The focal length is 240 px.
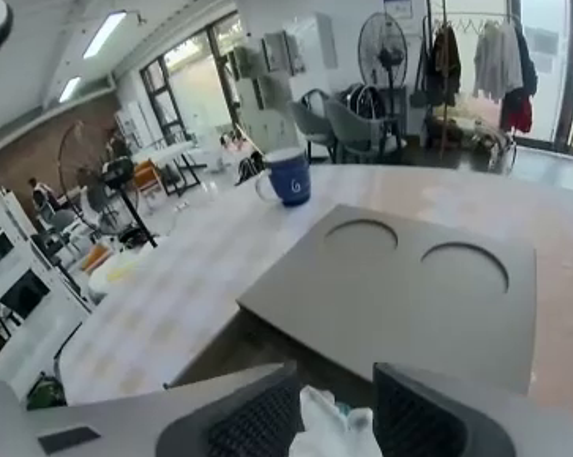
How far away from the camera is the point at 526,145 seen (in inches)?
81.74

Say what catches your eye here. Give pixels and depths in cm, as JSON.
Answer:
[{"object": "grey box", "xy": [404, 293], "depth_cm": 17.7}]

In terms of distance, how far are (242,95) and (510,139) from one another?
3507 millimetres

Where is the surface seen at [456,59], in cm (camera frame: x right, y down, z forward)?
(157.8, -174.9, 173.7)

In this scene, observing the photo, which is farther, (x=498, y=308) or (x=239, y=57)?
(x=239, y=57)

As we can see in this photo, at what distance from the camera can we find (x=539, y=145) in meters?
1.966

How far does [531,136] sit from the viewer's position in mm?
1995

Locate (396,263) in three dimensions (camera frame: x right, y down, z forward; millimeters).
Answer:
(104, 33, 207)

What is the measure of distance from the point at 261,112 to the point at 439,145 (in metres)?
2.362

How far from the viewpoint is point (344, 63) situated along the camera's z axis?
2.668 metres

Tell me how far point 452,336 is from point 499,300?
5.7cm

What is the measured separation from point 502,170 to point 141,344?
291.8cm

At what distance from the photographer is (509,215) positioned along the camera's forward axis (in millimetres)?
271

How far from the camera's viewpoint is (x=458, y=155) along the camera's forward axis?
7.375 ft

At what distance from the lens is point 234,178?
399.1 cm

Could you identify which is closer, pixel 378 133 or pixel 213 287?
pixel 213 287

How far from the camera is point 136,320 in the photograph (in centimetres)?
30.1

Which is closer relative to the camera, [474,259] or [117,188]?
[474,259]
